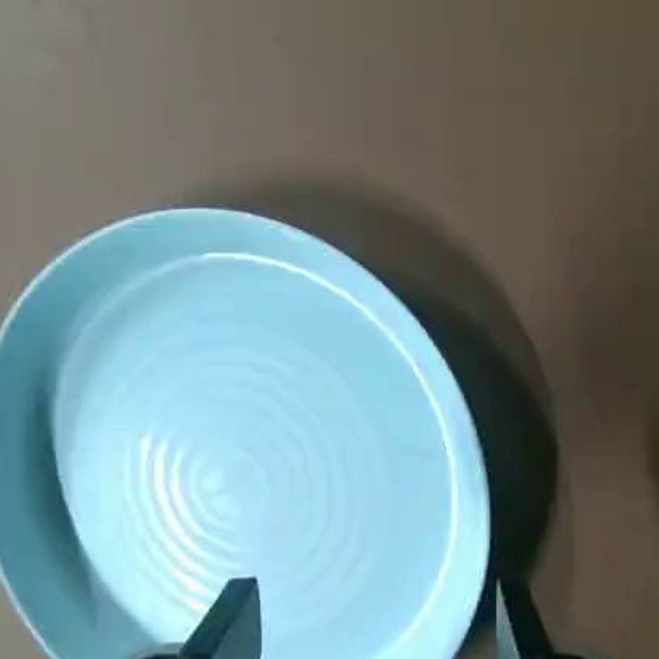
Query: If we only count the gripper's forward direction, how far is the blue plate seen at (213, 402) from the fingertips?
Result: 5.4 centimeters
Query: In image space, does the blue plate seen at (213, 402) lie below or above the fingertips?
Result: above
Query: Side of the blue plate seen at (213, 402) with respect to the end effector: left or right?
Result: left
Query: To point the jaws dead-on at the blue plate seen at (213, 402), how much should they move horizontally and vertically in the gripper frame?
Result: left 5.9 centimeters; up 4.3 centimeters
